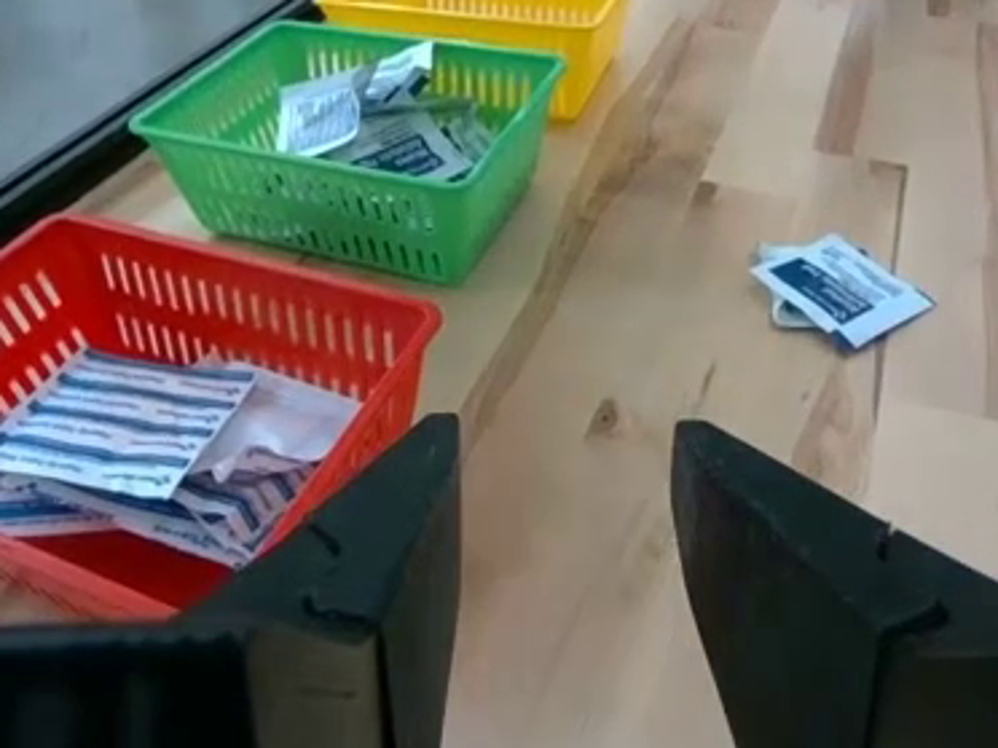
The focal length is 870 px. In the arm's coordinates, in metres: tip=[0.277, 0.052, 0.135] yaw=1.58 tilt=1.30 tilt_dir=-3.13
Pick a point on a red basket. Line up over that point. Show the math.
Red basket: at (108, 285)
Where the gripper would land: below the image
Error right in the image ≈ -0.146 m
Error up in the image ≈ 0.171 m
Image right, in the arm's axes = (cos(yaw), sin(yaw)) = (cos(1.58), sin(1.58)) = (-0.009, 1.000)
Image up, in the arm's axes = (-sin(yaw), cos(yaw)) = (-1.000, -0.009)
Move = error right × image right + error up × image up = -0.146 × (-0.009, 1.000) + 0.171 × (-1.000, -0.009) = (-0.170, -0.148) m
New position = tip + move = (0.277, 0.052) + (-0.170, -0.148) = (0.107, -0.096) m
Length of the move = √((-0.170)² + (-0.148)²) = 0.225 m
Lined up before moving (within 0.02 m)? 0.225 ≥ 0.02, so no
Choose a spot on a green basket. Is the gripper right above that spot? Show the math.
Green basket: at (409, 226)
Where the gripper would land: below the image
Error right in the image ≈ -0.044 m
Error up in the image ≈ 0.204 m
Image right, in the arm's axes = (cos(yaw), sin(yaw)) = (cos(1.58), sin(1.58)) = (-0.009, 1.000)
Image up, in the arm's axes = (-sin(yaw), cos(yaw)) = (-1.000, -0.009)
Move = error right × image right + error up × image up = -0.044 × (-0.009, 1.000) + 0.204 × (-1.000, -0.009) = (-0.204, -0.046) m
New position = tip + move = (0.277, 0.052) + (-0.204, -0.046) = (0.073, 0.006) m
Length of the move = √((-0.204)² + (-0.046)²) = 0.209 m
Lined up (within 0.02 m)? 0.209 ≥ 0.02, so no
